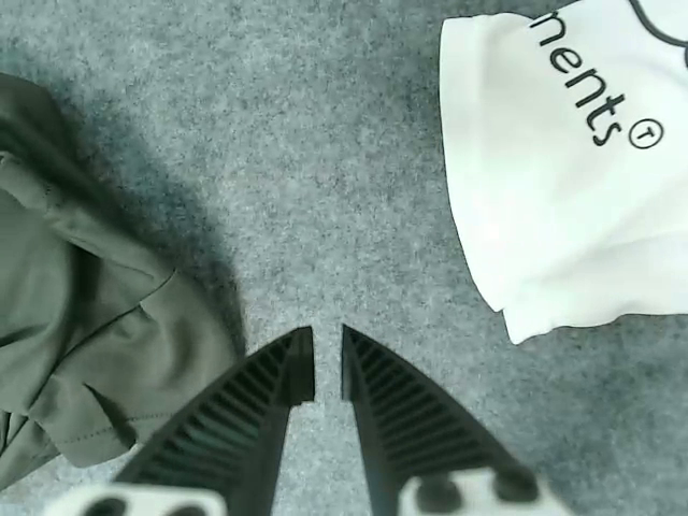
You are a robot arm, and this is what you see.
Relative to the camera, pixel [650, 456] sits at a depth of 244 mm.
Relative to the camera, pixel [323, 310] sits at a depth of 239 mm.
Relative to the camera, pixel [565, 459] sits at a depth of 247 mm.
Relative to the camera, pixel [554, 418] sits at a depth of 244 mm.
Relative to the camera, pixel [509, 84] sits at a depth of 201 mm.
